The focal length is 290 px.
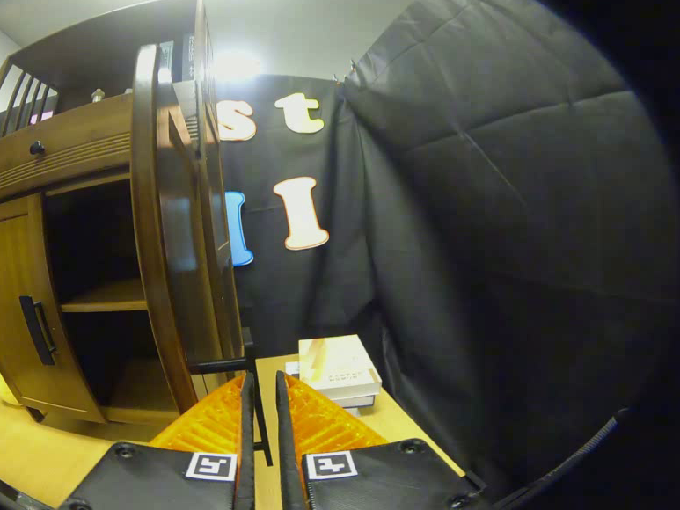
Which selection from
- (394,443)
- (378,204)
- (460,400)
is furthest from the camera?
(378,204)

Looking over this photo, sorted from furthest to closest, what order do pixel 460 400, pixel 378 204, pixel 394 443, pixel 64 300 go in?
pixel 378 204 > pixel 460 400 > pixel 64 300 > pixel 394 443

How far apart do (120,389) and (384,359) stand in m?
0.94

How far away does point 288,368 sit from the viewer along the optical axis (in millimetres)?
755

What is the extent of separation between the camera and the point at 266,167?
3.716ft

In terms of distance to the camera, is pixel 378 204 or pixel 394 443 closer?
pixel 394 443

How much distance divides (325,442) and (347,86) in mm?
1575

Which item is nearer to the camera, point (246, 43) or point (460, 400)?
point (460, 400)

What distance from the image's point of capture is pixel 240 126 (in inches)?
43.67

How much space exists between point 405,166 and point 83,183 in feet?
2.94

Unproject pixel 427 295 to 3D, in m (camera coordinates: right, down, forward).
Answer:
(0.291, 0.147, 0.892)

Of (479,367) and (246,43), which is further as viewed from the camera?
(246,43)

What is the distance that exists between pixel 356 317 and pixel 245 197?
29.45 inches

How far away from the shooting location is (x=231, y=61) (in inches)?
45.15

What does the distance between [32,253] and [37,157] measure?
19.4 centimetres

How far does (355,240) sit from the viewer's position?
1.21 metres

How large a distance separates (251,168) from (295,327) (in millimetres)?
795

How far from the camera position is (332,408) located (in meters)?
0.10

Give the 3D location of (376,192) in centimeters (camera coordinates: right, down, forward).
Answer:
(15.8, -28.2, 111.5)

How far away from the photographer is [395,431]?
48.6 centimetres

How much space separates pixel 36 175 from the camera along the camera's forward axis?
23.7cm

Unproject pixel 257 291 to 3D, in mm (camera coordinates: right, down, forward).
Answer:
(-331, 170, 1101)

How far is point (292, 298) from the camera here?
1.15 metres
